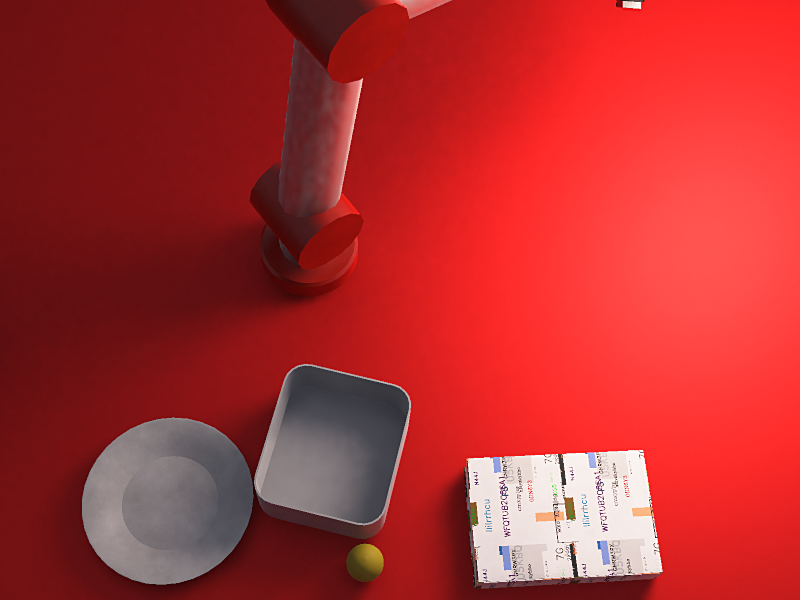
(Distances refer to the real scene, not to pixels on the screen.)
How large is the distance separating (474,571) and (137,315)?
0.530m

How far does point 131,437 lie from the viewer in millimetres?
1313

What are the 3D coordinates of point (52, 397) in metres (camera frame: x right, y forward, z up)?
(-0.428, 1.350, -0.120)

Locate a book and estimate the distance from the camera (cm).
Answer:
[560,519], 127.4 cm

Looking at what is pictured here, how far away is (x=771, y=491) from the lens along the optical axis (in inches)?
52.55

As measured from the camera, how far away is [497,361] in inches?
54.86

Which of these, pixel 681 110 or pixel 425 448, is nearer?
pixel 425 448

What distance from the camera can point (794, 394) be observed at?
1.390 meters

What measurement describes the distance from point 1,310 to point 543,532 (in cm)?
73.1

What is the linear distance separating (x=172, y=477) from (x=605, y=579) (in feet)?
1.714

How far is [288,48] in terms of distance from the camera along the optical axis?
5.215 ft

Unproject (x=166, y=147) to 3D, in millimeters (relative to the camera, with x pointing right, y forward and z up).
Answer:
(-321, 1510, 210)

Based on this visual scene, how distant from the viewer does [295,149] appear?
3.925 ft

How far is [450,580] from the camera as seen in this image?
1.274m

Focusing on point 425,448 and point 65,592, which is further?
point 425,448

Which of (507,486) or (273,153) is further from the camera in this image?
(273,153)

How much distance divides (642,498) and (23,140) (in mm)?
945

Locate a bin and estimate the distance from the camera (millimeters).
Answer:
[333,451], 1332 millimeters

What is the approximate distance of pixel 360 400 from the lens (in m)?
1.361
